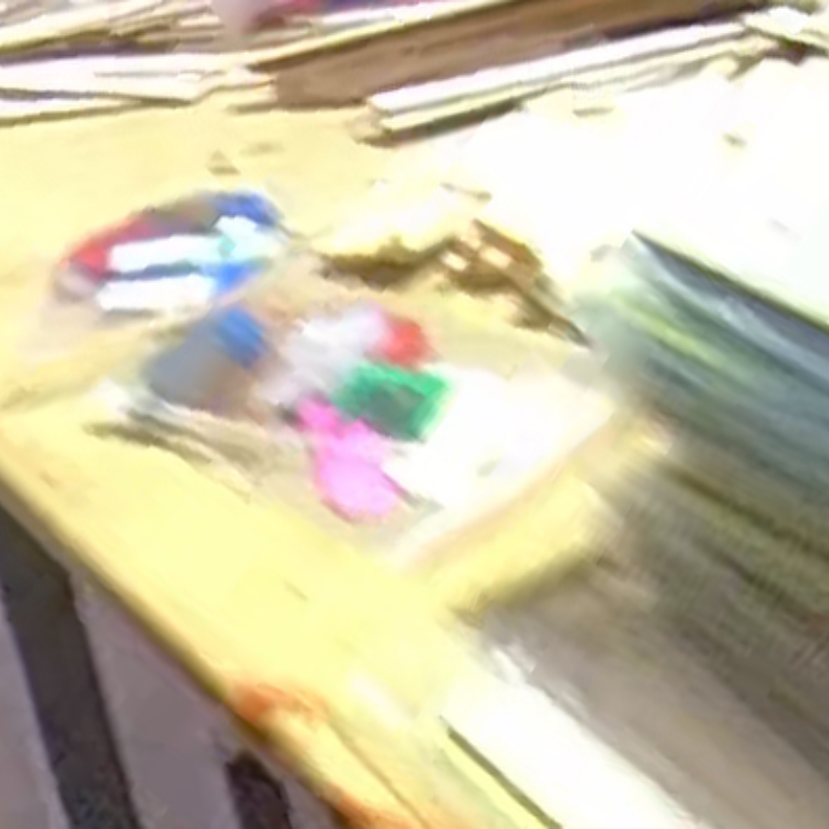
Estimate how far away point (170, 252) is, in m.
0.430
